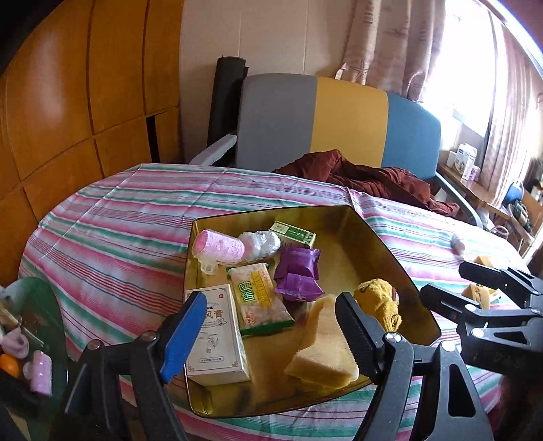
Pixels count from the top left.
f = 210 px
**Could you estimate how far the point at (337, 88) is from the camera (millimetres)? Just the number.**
798

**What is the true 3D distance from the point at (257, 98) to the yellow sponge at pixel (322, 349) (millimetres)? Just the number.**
1090

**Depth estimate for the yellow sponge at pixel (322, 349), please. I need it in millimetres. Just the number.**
145

